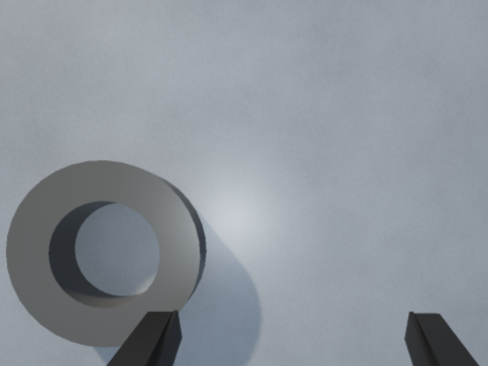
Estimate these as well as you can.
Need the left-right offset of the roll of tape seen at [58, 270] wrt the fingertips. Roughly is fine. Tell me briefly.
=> Close to 3 in to the left.
